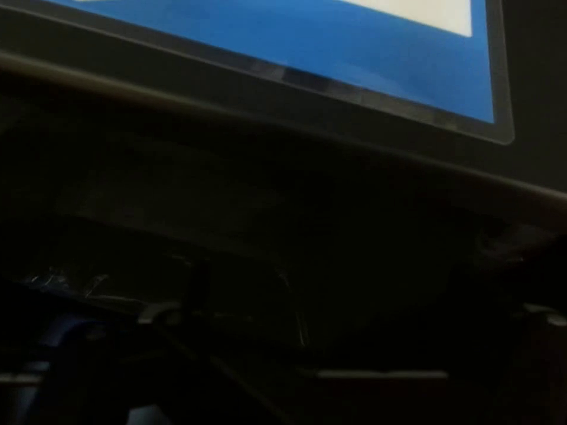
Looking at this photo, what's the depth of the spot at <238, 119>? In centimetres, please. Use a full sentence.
Relative to the camera, the spot at <238, 119> sits at a depth of 13.3 centimetres.
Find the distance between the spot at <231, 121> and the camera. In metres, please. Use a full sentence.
The camera is separated from the spot at <231, 121> by 0.134 metres.
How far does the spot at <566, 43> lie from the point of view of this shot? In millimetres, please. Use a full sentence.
The estimated depth of the spot at <566, 43> from the camera is 180 millimetres.
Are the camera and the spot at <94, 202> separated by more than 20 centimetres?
yes
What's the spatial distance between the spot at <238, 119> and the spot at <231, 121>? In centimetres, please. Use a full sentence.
distance from the spot at <238, 119> to the spot at <231, 121> is roughly 0.2 centimetres
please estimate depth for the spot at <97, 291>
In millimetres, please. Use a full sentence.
Relative to the camera, the spot at <97, 291> sits at a depth of 472 millimetres.
